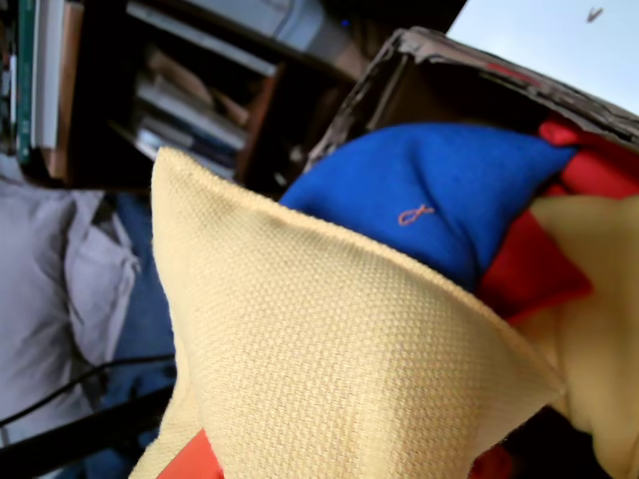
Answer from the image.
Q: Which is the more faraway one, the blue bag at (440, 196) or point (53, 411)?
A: Point (53, 411) is further.
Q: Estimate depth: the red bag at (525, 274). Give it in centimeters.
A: Approximately 10.0 centimeters.
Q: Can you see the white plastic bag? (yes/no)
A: no
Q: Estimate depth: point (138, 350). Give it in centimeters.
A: The camera is 73.7 centimeters from point (138, 350).
